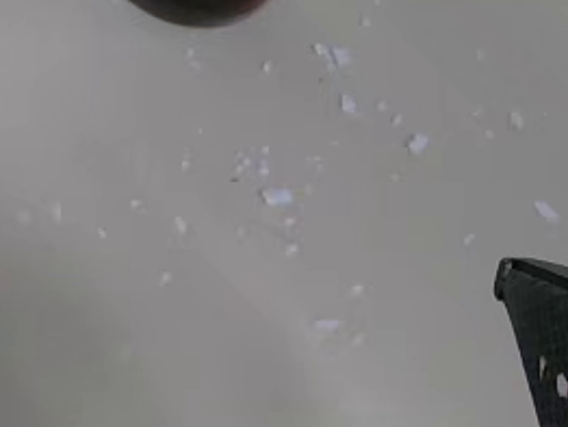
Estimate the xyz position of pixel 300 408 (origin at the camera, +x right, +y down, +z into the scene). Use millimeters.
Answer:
(3, 45, 199)

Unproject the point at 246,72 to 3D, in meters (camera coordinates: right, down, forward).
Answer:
(-0.011, -0.040, 0.243)

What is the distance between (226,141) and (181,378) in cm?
6.8

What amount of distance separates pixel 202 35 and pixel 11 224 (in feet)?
0.270

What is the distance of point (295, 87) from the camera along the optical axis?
9.67 inches

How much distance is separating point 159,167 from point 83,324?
0.158 feet

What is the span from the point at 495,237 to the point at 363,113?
0.160ft

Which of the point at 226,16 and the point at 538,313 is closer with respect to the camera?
the point at 538,313

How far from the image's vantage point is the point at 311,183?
231 mm

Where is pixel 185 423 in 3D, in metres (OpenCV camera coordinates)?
(-0.022, 0.047, 0.189)

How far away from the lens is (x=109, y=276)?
20.1 cm

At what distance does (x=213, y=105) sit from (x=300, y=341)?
0.070 metres

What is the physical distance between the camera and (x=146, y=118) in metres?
0.226

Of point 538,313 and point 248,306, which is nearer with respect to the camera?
point 538,313

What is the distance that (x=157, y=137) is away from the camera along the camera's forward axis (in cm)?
22.4

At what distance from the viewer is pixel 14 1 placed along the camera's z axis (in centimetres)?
23.1

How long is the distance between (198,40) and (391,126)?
60 millimetres

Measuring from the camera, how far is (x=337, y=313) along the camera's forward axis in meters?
0.215

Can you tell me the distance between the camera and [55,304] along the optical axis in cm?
19.3

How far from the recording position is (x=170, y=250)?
8.24 inches
